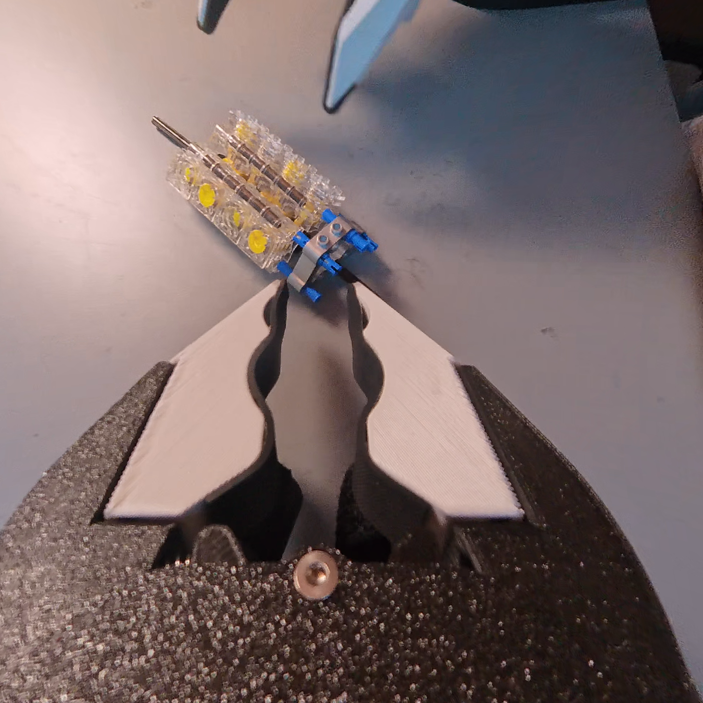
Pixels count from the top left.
* **the thin black axle @ [169, 130] depth (from camera) (centimeters):** 18.6
* **the grey table @ [11, 216] depth (centimeters):** 16.8
* **pixel [202, 124] observed depth (centimeters):** 19.4
* **pixel [52, 235] camera range (centimeters):** 16.8
* **lens-to-pixel [258, 406] distance (centimeters):** 8.4
